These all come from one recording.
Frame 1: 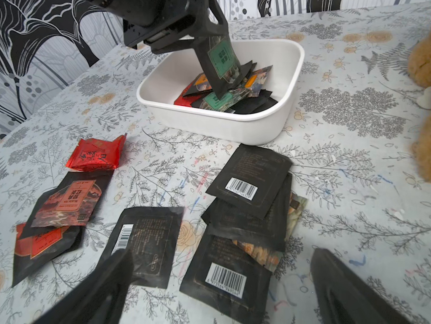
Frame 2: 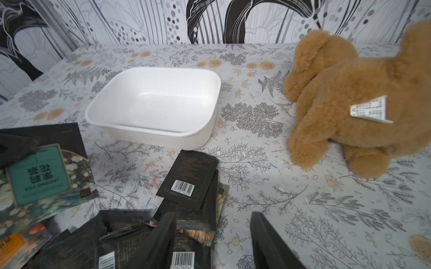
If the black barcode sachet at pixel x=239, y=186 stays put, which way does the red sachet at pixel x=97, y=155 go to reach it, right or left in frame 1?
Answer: right
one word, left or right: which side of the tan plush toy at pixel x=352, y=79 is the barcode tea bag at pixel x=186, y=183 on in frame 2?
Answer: left
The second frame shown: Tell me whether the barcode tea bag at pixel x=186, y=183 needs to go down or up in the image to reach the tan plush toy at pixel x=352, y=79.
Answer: up
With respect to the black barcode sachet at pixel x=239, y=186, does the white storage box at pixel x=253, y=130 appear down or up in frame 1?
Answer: up
